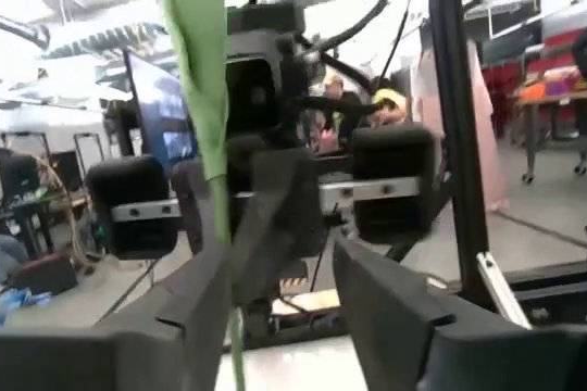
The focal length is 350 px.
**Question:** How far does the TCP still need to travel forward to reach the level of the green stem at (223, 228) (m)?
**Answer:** 0.04 metres.

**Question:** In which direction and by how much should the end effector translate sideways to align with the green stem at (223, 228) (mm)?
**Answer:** Left 22 millimetres.

